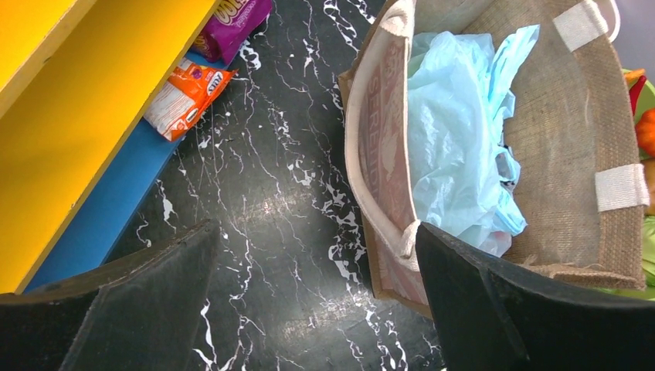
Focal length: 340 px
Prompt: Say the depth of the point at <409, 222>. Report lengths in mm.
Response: Estimated at 243 millimeters.

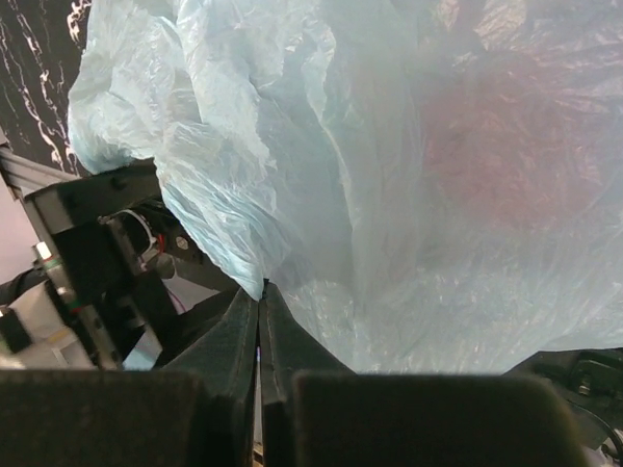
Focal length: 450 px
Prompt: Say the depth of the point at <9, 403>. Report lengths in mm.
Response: Estimated at 30 millimeters.

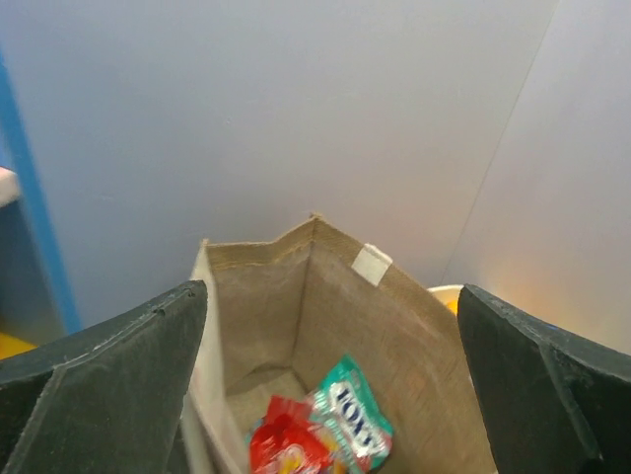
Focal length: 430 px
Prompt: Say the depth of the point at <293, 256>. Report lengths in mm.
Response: Estimated at 456 millimeters.

